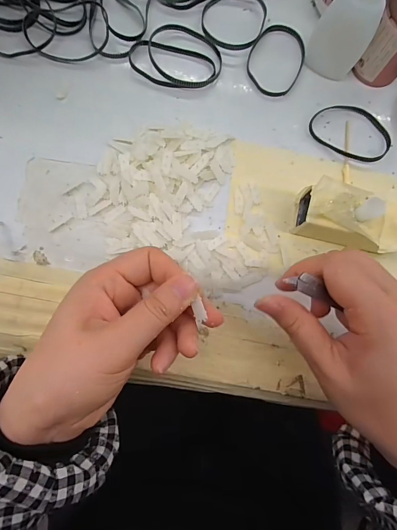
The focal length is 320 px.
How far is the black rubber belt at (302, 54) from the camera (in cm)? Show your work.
Edge pixels: (275, 24), (275, 97)
Actual size ≈ 6.4 cm
Apparent size = 97 − 24 = 73 px
Depth = focal length × actual size ÷ apparent size = 320 × 6.4 ÷ 73 = 28.1 cm
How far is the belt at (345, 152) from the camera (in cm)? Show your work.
Edge pixels: (314, 114), (388, 151)
Actual size ≈ 7.1 cm
Apparent size = √((388 − 314)² + (151 − 114)²) = 83 px
Depth = focal length × actual size ÷ apparent size = 320 × 7.1 ÷ 83 = 27.4 cm
